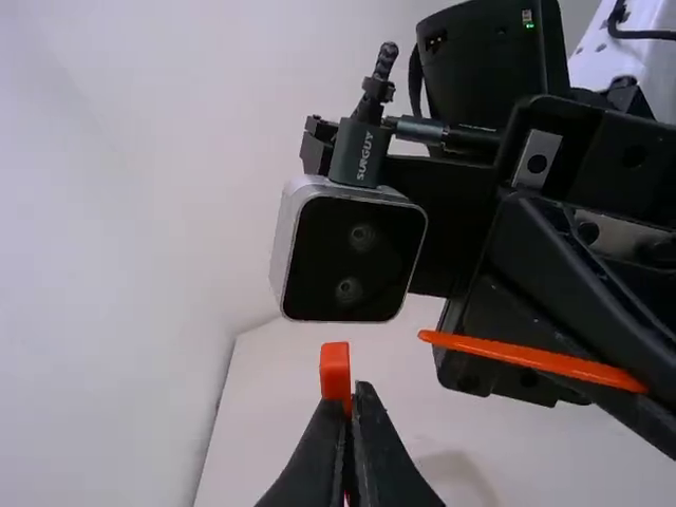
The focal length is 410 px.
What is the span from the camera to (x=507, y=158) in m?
0.135

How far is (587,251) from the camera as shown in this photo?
0.097 meters

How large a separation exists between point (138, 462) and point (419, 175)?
23.43 inches

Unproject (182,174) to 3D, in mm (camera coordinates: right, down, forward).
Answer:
(-348, -175, 868)

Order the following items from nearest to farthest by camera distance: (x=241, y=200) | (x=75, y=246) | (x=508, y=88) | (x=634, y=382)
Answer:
1. (x=634, y=382)
2. (x=508, y=88)
3. (x=75, y=246)
4. (x=241, y=200)

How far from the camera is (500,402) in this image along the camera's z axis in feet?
1.792

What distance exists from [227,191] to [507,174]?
2.707 feet

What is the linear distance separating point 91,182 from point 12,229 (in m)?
0.229

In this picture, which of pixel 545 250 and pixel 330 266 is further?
pixel 330 266

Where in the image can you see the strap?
(528, 362)

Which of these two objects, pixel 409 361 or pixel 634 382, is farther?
pixel 409 361

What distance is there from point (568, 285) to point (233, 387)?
82.4 cm

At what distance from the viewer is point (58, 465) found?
17.47 inches

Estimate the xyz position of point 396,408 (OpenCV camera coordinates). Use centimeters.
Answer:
(7.4, 22.4, 61.2)

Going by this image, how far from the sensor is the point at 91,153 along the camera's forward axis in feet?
2.503

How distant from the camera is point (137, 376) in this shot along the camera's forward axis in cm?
62.5

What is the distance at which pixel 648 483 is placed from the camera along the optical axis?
400 mm

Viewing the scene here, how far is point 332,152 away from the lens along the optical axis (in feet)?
0.430
